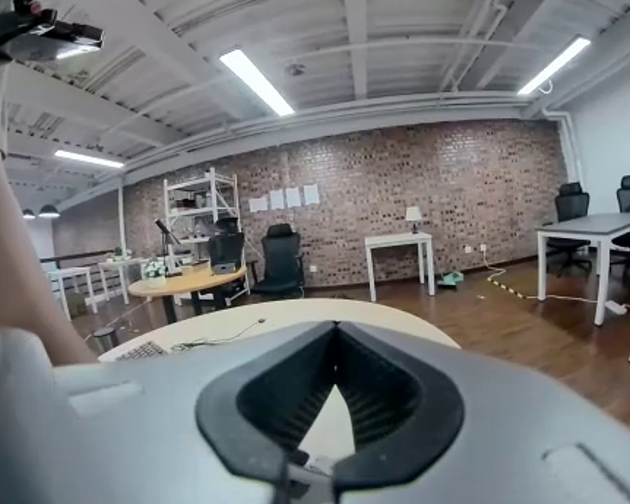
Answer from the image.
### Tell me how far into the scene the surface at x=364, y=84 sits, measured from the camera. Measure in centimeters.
204.6 centimeters.

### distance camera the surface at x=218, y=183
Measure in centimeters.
309.5 centimeters.

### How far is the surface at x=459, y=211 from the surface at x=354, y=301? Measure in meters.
2.728 meters.

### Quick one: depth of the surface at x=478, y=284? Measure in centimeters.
241.1 centimeters.

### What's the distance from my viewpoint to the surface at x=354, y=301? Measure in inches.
34.8 inches.

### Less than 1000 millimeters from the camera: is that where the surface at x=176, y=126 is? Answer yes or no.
No.

